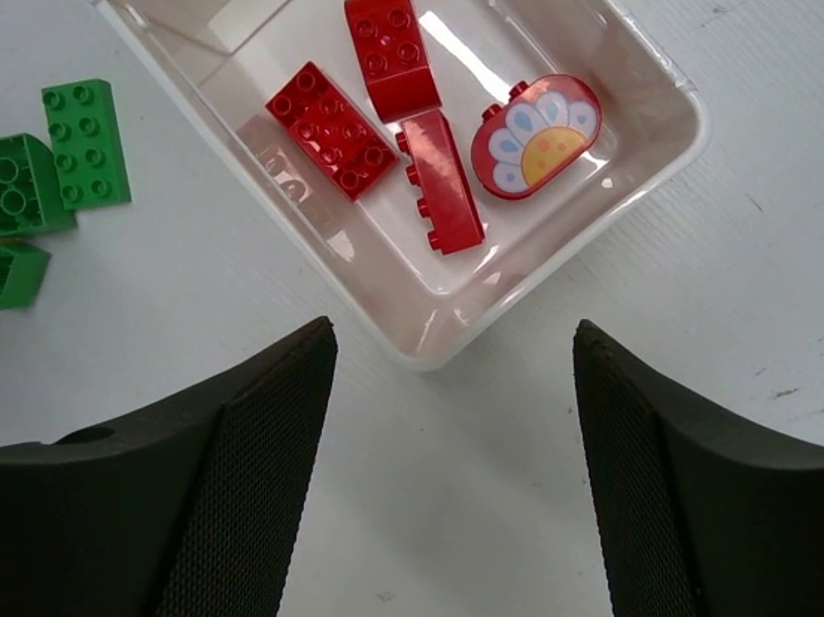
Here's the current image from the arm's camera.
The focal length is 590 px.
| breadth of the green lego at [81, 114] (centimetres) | 3.3 |
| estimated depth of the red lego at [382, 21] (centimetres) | 27.3 |
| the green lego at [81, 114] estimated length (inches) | 2.5 |
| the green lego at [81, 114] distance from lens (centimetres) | 29.7 |
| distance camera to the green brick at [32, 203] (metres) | 0.292 |
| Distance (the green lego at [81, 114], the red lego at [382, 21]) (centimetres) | 16.5 |
